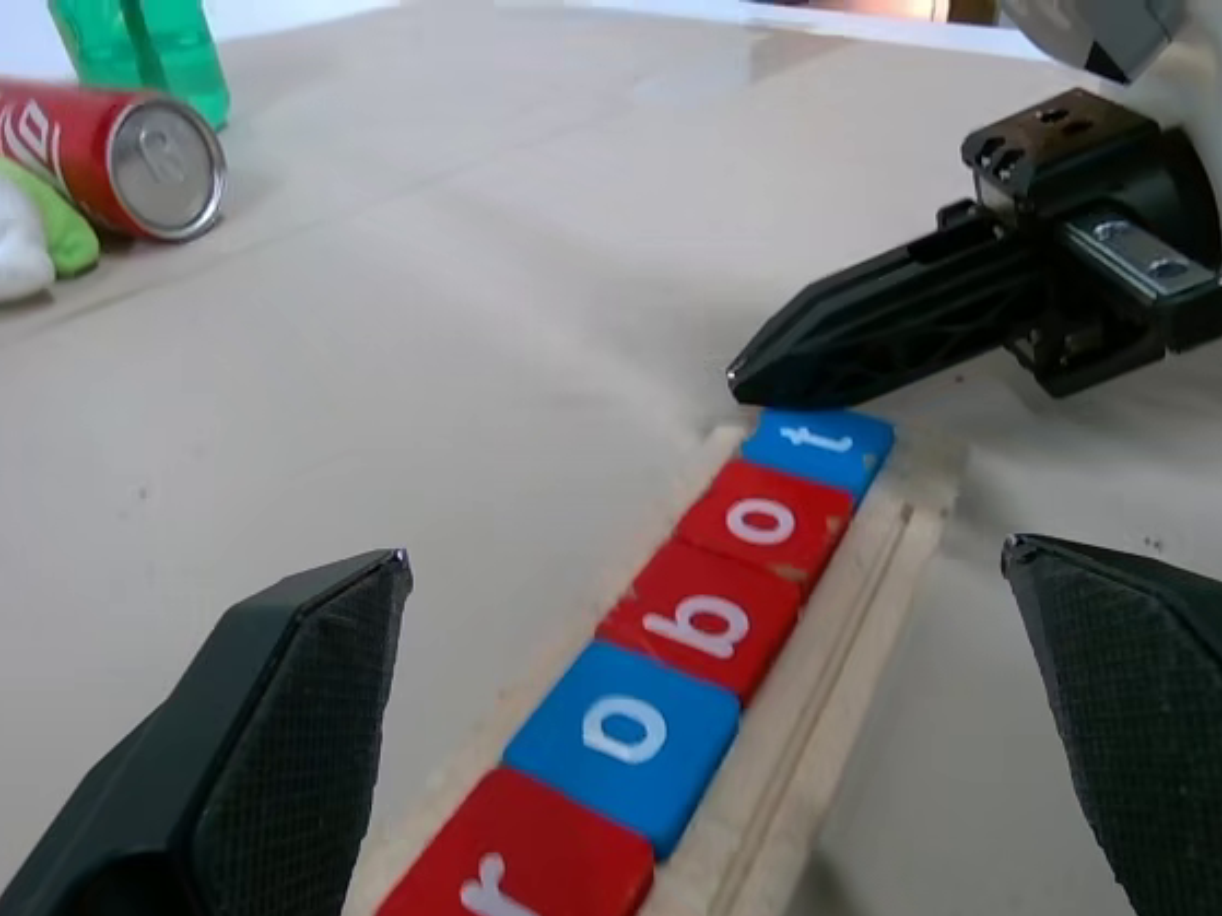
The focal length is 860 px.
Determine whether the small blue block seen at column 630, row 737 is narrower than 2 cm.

No

